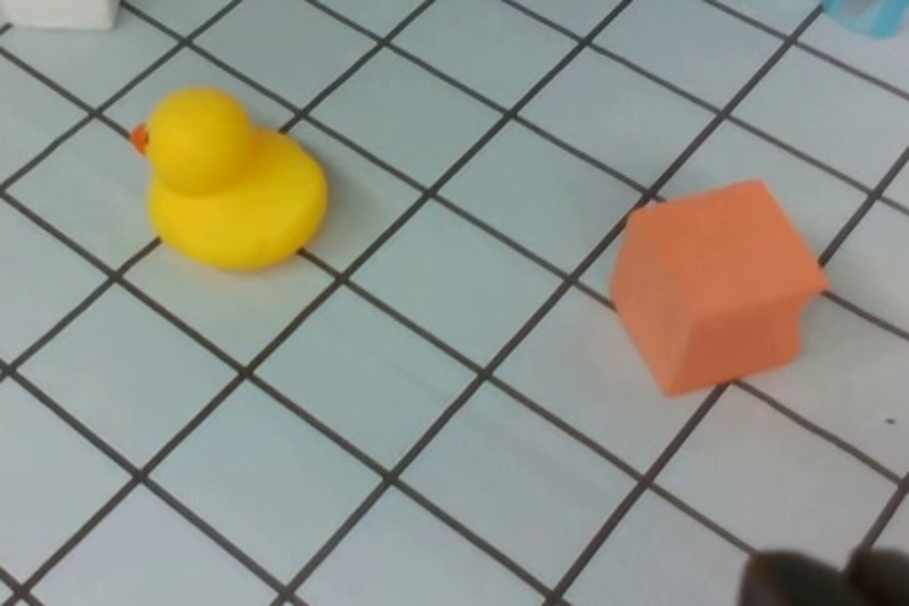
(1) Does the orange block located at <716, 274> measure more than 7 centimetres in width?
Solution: nope
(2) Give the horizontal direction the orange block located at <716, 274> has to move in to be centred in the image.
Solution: left
